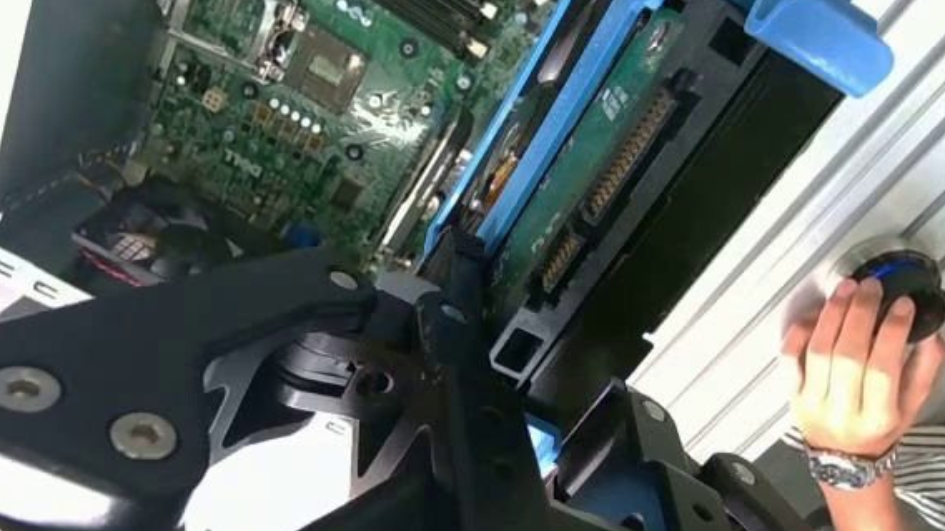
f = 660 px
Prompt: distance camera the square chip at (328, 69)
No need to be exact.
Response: Roughly 41 centimetres.

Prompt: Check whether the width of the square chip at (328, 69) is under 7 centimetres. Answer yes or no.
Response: Yes.

